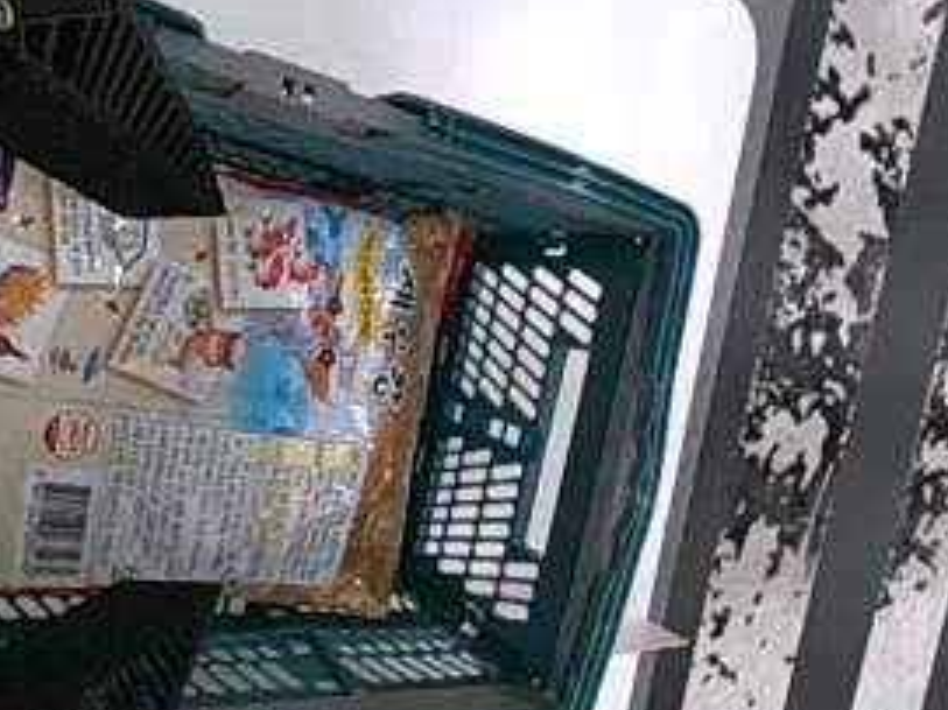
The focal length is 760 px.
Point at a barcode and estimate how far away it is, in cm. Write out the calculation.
Location: (61, 501)
Endpoints: (53, 574), (63, 483)
Span in the image = sqrt((63 - 53)**2 + (574 - 483)**2) = 92 px
Physical span ~ 3.1 cm
Depth = focal length * physical span / span in the image = 760 * 3.1 / 92 = 25.6 cm
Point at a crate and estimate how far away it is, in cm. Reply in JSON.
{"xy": [323, 694], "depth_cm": 26.6}
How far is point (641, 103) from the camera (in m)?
0.443
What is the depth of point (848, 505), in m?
1.967
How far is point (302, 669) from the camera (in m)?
0.281
